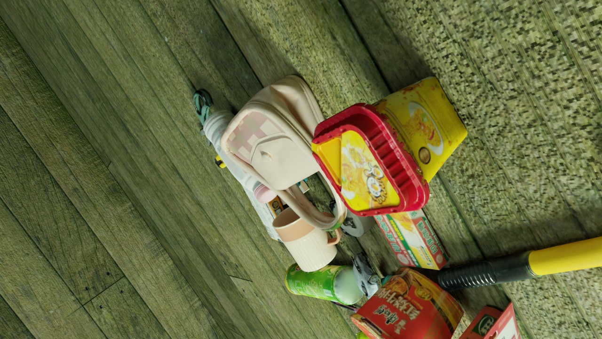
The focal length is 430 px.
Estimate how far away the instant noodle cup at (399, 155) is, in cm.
44.5
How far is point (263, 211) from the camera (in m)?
0.85
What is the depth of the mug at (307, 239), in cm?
79.0
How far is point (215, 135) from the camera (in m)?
0.75
